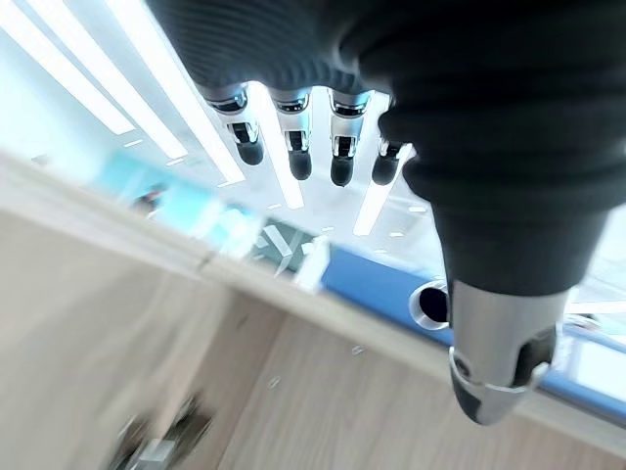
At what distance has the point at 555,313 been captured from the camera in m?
0.084

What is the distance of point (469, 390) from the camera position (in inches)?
4.43

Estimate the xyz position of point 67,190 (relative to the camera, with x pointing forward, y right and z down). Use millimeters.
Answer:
(262, -216, -53)

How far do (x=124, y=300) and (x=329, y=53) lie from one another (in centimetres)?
16.2

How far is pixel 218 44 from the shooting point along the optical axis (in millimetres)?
74

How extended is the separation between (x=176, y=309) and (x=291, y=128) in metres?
0.136

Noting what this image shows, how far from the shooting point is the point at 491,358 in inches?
3.87

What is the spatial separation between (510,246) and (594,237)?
0.054ft

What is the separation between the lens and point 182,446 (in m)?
0.250

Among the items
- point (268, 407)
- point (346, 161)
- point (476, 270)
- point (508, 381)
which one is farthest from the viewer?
point (268, 407)

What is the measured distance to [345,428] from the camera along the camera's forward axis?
0.488m

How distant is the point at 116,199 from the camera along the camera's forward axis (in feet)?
0.889

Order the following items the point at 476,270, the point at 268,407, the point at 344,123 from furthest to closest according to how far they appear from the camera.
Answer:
the point at 268,407 > the point at 344,123 > the point at 476,270

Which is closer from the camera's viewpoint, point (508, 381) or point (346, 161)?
point (508, 381)

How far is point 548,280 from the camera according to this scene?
0.074m

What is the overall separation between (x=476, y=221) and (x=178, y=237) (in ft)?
0.788

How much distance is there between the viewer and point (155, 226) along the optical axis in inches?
10.09

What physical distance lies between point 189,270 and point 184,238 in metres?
0.064

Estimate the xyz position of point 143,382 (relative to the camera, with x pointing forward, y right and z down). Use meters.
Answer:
(0.197, -0.113, 0.083)

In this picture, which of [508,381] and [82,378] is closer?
[508,381]

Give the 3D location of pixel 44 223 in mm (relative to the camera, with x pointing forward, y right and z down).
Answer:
(124, -111, -12)

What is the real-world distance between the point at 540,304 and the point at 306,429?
19.73 inches
